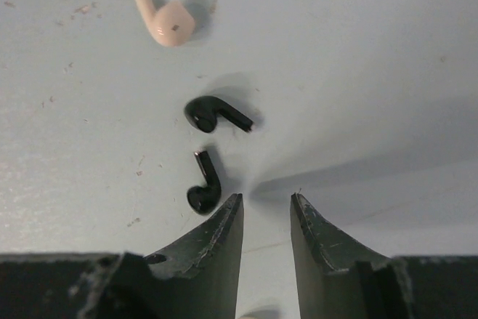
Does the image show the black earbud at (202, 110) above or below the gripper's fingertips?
above
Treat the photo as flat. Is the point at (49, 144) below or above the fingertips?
above
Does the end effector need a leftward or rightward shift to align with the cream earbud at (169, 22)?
left
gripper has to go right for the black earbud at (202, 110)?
no
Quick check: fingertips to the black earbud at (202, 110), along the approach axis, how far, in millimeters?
21 mm
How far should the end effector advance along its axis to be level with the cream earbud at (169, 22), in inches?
1.6 in
